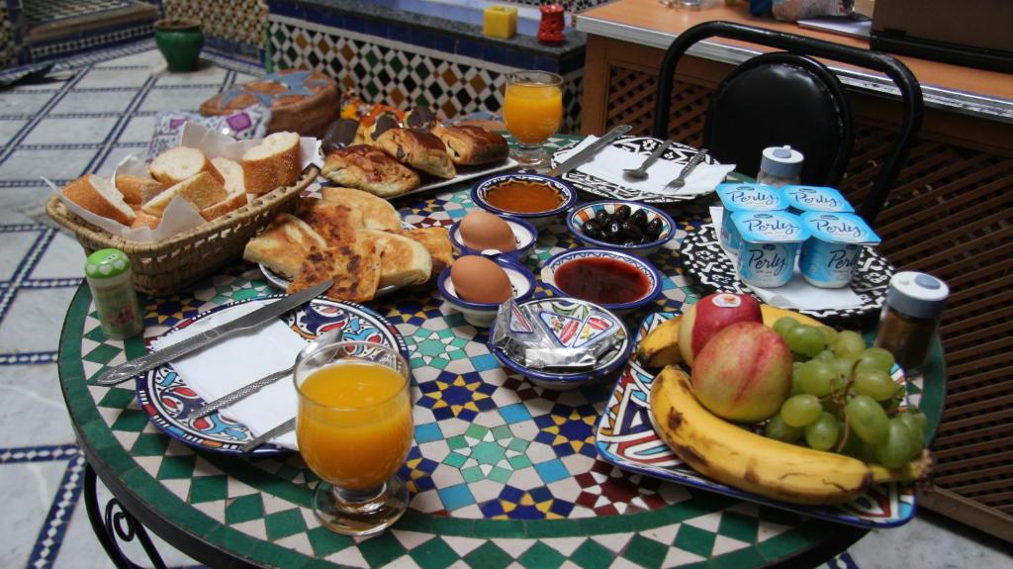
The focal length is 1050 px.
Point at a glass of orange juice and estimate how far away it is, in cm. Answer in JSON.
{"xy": [353, 432], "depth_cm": 66.2}
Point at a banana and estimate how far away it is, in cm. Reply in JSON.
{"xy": [750, 450], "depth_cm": 69.8}
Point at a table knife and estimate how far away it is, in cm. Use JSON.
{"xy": [211, 335], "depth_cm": 83.5}
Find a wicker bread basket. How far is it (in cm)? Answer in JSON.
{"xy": [185, 245], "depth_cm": 90.6}
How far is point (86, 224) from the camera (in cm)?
91.9
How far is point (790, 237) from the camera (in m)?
0.897
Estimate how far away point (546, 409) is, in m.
0.807
